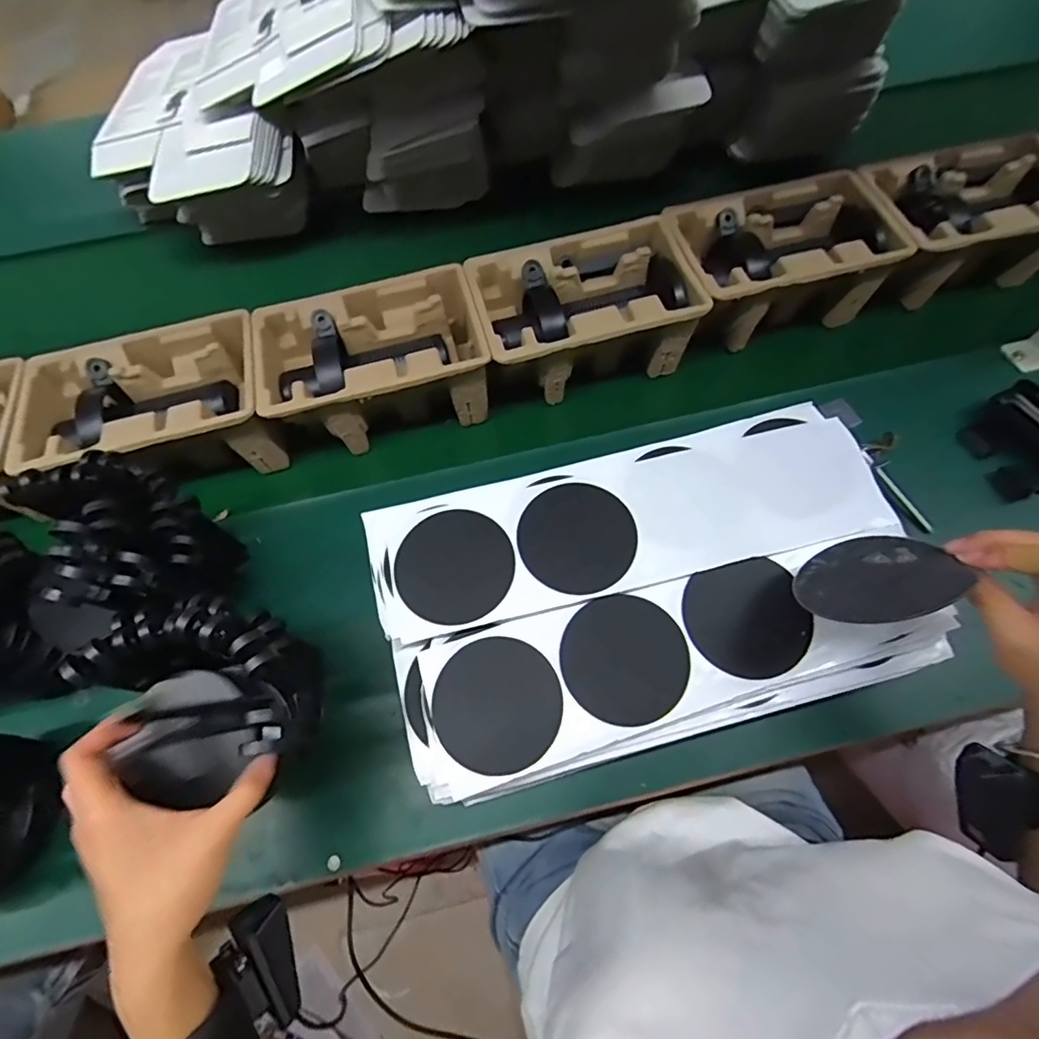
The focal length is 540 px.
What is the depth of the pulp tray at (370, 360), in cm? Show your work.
Edges: (255, 394), (486, 340)
Real size ≈ 25.3 cm
Size in the image = √((486 − 255)² + (394 − 340)²) = 237 px
Depth = focal length × real size / size in the image = 540 × 25.3 / 237 = 57.6 cm
